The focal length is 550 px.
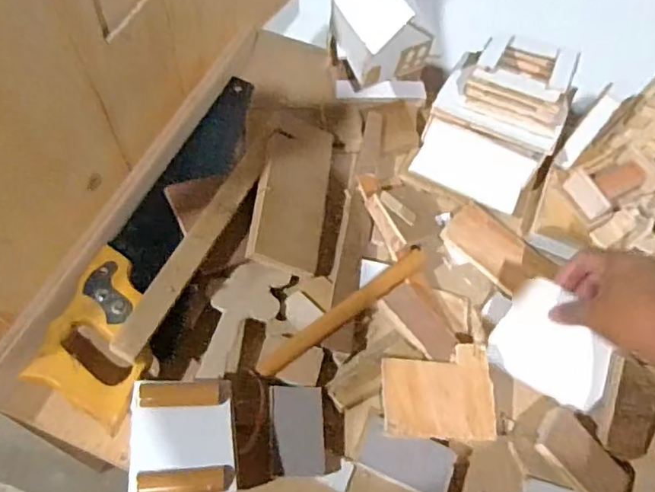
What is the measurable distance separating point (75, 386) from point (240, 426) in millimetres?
144

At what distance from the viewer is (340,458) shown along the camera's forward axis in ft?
1.572

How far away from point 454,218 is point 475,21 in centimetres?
55.3

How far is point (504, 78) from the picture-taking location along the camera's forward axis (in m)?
0.596

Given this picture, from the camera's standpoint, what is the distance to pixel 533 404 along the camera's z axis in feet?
1.743

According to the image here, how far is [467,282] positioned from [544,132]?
0.177m

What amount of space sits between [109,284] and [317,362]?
20.3 centimetres

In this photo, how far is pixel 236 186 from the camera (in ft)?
1.812

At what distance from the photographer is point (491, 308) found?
56.3 cm

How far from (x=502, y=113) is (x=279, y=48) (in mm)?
275

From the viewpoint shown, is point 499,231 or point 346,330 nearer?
point 346,330

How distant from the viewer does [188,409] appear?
42.0 cm

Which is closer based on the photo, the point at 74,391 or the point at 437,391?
the point at 74,391

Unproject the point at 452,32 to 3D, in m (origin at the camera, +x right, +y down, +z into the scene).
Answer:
(0.211, -0.370, 1.010)

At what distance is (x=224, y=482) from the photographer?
40.2 cm

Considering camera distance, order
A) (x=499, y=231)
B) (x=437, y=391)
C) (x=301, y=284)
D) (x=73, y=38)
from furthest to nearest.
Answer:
1. (x=499, y=231)
2. (x=301, y=284)
3. (x=437, y=391)
4. (x=73, y=38)

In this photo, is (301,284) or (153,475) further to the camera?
(301,284)

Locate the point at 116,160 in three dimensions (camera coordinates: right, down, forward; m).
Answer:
(-0.213, -0.086, 0.537)

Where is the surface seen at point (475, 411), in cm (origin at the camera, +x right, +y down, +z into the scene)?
(12.5, 14.4, 49.3)

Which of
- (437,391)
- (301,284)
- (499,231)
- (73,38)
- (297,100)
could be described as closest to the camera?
(73,38)

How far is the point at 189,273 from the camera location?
492mm

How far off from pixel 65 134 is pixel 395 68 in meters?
0.334

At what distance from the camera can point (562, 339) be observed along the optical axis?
0.516 meters
